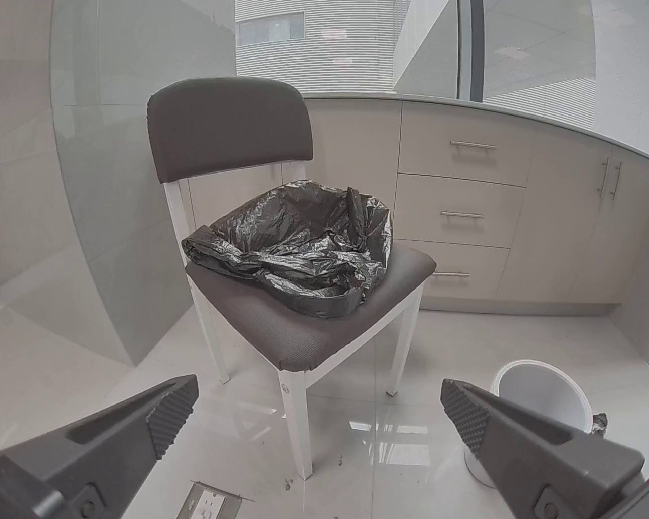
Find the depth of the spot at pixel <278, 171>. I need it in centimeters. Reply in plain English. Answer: Roughly 83 centimetres from the viewpoint.
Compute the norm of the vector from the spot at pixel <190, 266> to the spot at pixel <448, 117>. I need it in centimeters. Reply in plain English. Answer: It comes to 80 centimetres.
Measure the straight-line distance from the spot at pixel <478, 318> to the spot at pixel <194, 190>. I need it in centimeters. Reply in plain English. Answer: It comes to 126 centimetres.
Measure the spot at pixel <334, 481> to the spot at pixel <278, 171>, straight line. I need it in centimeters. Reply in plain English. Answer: I get 89 centimetres.
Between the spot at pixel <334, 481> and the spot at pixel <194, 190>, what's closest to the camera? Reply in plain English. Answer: The spot at pixel <334, 481> is closest.
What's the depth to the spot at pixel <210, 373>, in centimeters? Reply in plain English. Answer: The spot at pixel <210, 373> sits about 75 centimetres away.
